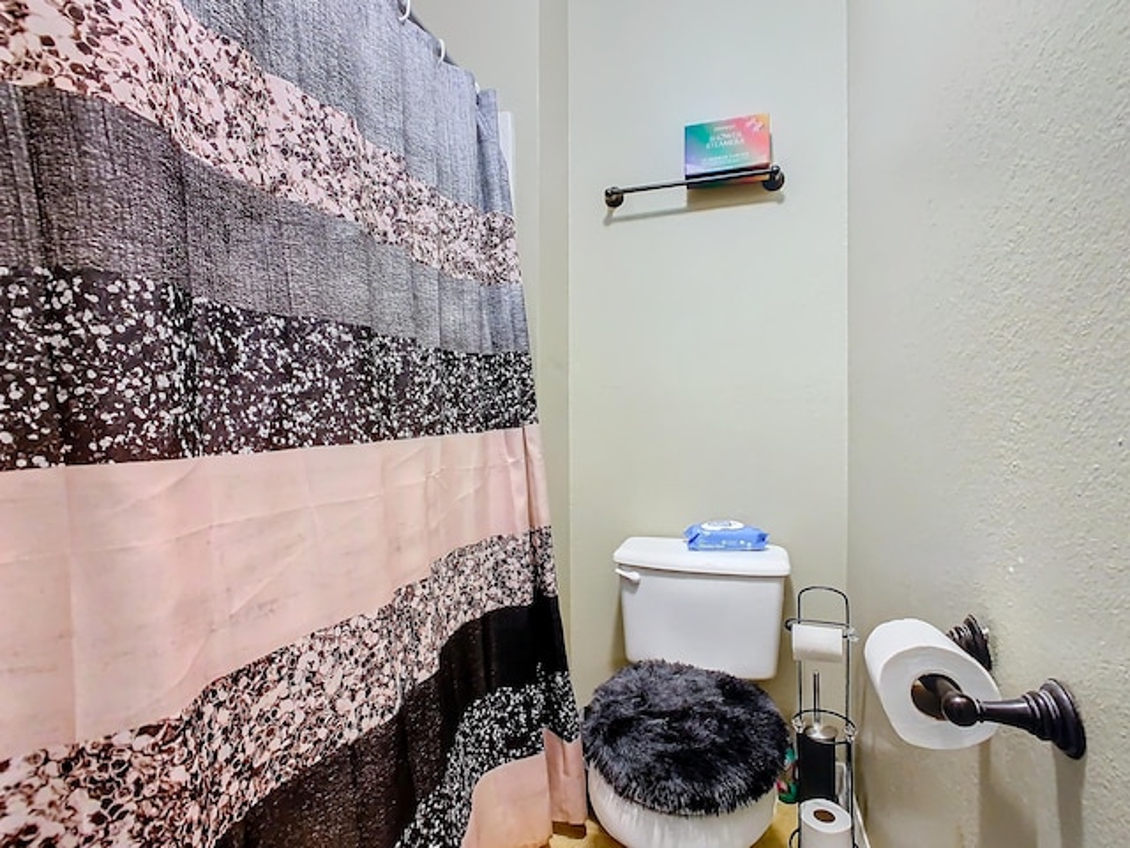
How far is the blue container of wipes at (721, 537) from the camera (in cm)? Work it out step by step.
Opposite edges: (684, 535), (768, 535)
True span ≈ 22.7 cm
Span in the image = 768 − 684 = 84 px
Focal length ≈ 560 px
Depth = focal length × true span ÷ span in the image = 560 × 22.7 ÷ 84 = 151.3 cm
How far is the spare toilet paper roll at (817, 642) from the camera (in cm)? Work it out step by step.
Opposite edges: (791, 642), (844, 642)
True span ≈ 11.7 cm
Span in the image = 844 − 791 = 53 px
Depth = focal length × true span ÷ span in the image = 560 × 11.7 ÷ 53 = 123.6 cm
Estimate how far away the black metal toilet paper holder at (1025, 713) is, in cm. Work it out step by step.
Opposite edges: (947, 636), (1085, 729)
True span ≈ 14.9 cm
Span in the image = √((1085 − 947)² + (729 − 636)²) = 166 px
Depth = focal length × true span ÷ span in the image = 560 × 14.9 ÷ 166 = 50.3 cm
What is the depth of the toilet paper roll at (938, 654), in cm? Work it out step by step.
Opposite edges: (871, 684), (996, 684)
True span ≈ 13.9 cm
Span in the image = 996 − 871 = 125 px
Depth = focal length × true span ÷ span in the image = 560 × 13.9 ÷ 125 = 62.3 cm
